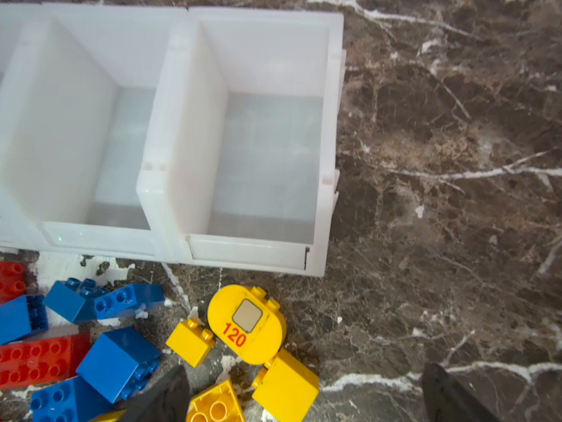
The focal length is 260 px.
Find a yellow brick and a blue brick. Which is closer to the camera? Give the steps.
Yellow brick: at (191, 340), depth ≈ 21.7 cm
Blue brick: at (65, 405), depth ≈ 18.7 cm
Depths: 18.7 < 21.7
Closer to the camera: blue brick
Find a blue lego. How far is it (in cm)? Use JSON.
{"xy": [117, 367], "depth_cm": 19.8}
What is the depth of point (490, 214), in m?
0.242
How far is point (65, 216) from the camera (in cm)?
22.4
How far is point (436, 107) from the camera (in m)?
0.265
